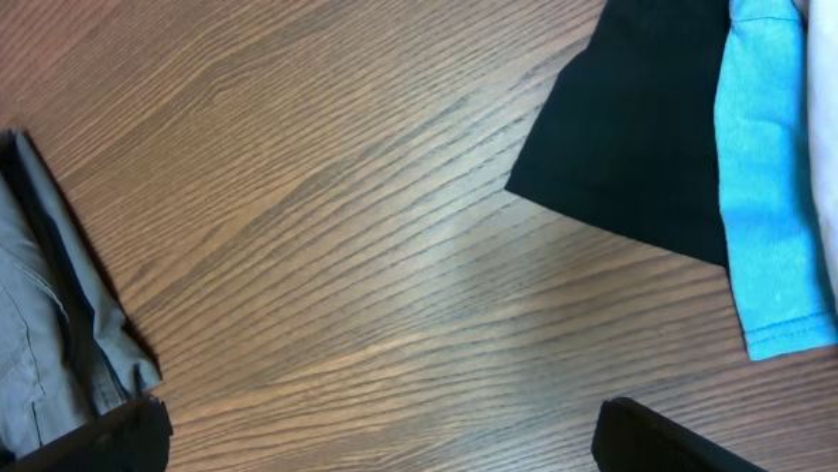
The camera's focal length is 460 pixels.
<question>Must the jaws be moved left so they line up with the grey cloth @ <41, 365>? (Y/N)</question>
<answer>Y.</answer>
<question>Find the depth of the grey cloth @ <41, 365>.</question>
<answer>405 mm.</answer>
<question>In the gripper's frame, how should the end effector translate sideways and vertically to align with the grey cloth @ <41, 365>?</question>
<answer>305 mm to the left / 188 mm down.</answer>
